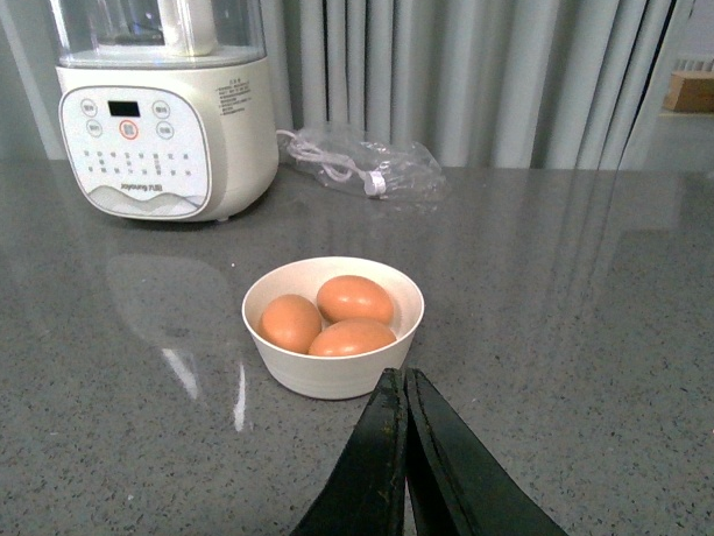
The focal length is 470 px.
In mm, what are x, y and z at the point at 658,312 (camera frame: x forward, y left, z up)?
(379, -247, -37)

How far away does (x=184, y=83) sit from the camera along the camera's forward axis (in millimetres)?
430

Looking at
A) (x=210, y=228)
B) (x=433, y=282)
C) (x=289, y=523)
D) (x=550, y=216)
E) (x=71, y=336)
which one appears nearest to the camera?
(x=289, y=523)

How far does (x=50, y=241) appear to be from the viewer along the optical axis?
486 mm

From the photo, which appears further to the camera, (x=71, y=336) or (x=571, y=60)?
(x=571, y=60)

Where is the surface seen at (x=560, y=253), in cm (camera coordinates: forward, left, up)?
(47.2, -20.7, 1.5)

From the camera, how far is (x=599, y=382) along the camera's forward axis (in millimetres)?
307

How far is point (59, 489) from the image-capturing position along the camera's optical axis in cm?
23.5

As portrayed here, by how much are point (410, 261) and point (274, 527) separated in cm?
28.5

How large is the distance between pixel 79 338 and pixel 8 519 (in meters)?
0.147

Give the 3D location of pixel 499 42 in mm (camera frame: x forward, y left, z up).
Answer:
(666, -203, 322)

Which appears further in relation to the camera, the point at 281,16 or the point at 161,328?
the point at 281,16

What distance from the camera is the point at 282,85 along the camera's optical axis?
2.219 ft

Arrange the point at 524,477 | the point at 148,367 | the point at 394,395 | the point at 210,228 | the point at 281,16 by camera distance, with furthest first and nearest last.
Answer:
the point at 281,16, the point at 210,228, the point at 148,367, the point at 524,477, the point at 394,395

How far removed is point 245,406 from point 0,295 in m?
0.272

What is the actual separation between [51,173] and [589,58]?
31.29 inches

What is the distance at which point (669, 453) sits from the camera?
257 millimetres

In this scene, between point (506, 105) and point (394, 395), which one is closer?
point (394, 395)

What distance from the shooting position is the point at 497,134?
72.7 cm

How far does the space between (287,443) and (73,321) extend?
0.220m

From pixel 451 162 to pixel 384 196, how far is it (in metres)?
0.200

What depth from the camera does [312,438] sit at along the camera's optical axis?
265 millimetres

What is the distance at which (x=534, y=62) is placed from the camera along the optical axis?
0.652m
